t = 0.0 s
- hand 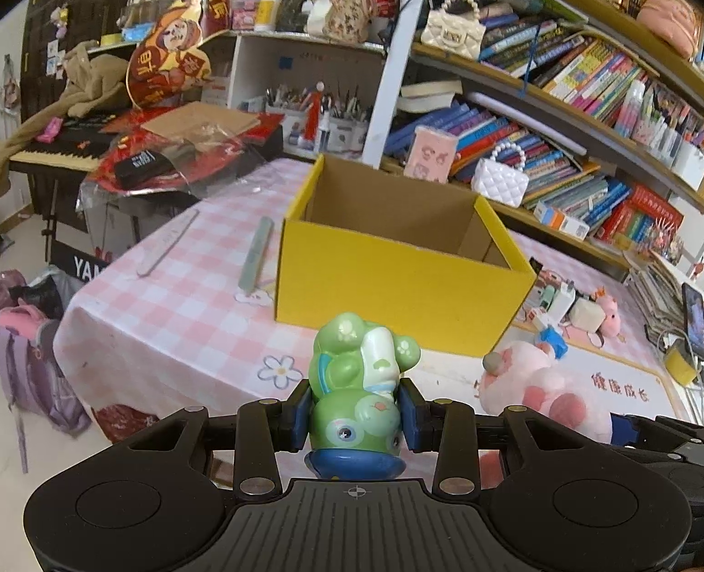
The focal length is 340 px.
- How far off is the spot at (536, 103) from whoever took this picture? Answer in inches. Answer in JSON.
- {"result_in": 25.5}
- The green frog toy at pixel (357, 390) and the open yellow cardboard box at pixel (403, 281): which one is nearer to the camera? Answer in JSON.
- {"result": "green frog toy"}
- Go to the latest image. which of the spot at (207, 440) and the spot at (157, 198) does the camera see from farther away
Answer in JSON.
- {"result": "spot at (157, 198)"}
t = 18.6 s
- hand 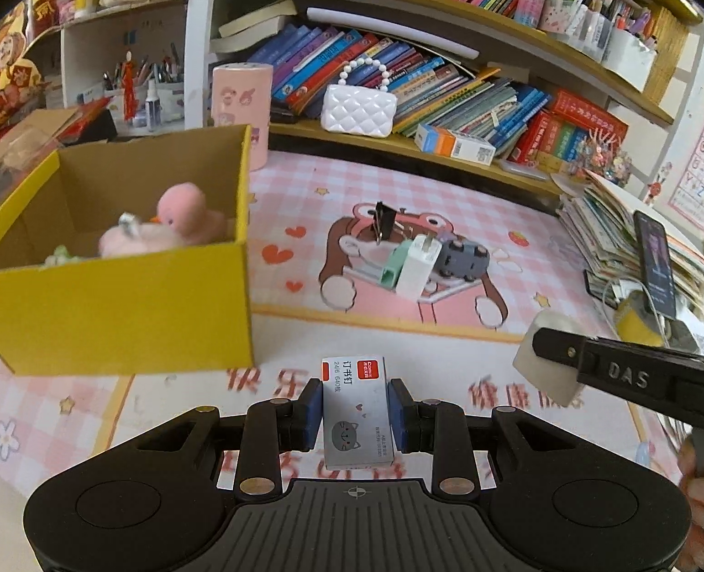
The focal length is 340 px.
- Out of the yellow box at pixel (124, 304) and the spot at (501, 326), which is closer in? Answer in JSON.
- {"result": "yellow box at pixel (124, 304)"}
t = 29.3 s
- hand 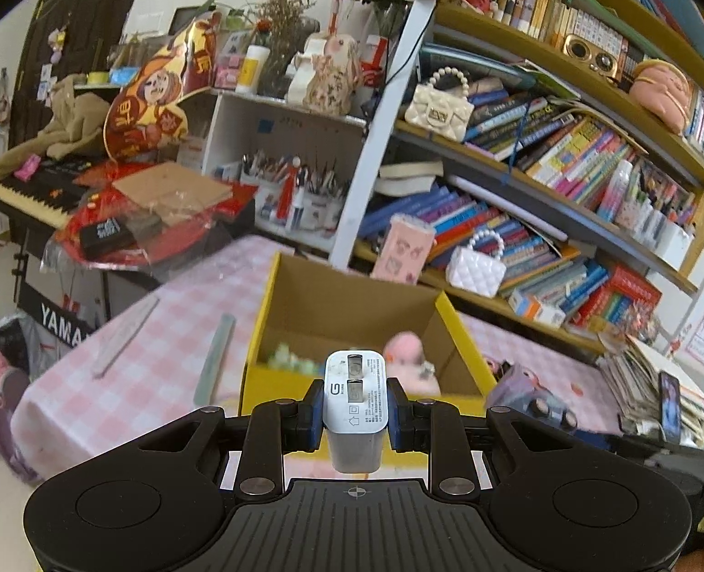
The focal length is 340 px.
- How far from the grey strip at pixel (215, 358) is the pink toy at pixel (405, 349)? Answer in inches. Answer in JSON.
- {"result_in": 9.1}
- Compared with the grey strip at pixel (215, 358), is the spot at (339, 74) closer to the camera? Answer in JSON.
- {"result": false}
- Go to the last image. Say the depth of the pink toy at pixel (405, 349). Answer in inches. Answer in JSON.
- {"result_in": 15.6}
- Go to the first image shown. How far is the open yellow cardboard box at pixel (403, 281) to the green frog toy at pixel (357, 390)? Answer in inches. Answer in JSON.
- {"result_in": 7.9}
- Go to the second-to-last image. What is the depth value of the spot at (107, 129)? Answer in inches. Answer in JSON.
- {"result_in": 21.0}
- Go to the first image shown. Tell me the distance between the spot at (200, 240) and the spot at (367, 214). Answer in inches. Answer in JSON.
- {"result_in": 9.6}
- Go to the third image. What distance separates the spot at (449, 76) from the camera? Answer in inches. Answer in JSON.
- {"result_in": 22.7}
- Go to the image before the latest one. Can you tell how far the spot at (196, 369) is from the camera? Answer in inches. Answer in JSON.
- {"result_in": 9.3}
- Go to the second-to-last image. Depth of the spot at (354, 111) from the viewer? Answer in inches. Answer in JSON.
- {"result_in": 21.0}
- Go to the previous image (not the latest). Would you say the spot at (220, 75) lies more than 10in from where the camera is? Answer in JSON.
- {"result": true}
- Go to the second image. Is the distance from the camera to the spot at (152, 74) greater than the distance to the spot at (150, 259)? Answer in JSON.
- {"result": true}
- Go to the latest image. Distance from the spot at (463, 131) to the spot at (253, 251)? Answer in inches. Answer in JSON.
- {"result_in": 19.0}
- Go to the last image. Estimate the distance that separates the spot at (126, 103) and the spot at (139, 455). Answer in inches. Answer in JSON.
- {"result_in": 36.2}
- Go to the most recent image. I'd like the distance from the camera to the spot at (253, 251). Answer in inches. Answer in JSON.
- {"result_in": 26.2}
